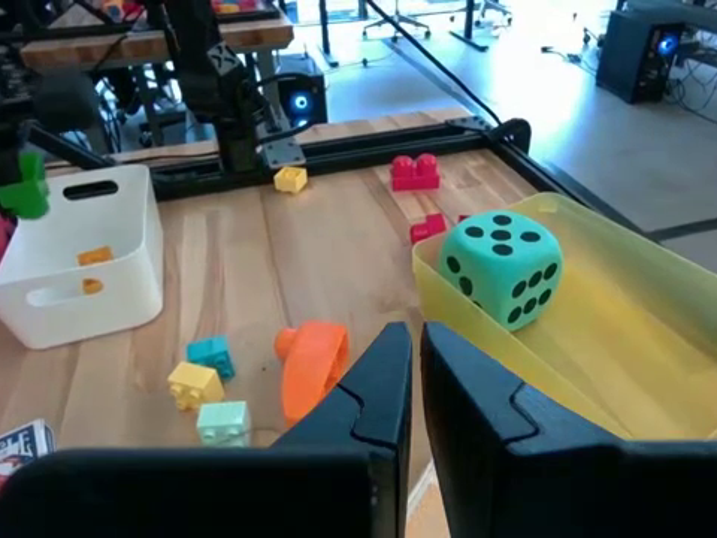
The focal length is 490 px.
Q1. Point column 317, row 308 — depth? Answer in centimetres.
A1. Approximately 47.1 cm.

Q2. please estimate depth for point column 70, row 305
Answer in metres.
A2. That's 0.423 m.

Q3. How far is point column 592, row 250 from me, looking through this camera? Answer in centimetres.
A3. That's 48.1 cm.

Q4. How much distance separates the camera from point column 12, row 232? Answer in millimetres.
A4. Depth: 518 mm.

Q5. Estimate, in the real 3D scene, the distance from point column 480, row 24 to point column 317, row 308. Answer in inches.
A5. Best guess: 205.4 in.

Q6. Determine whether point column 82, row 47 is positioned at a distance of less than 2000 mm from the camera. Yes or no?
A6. Yes

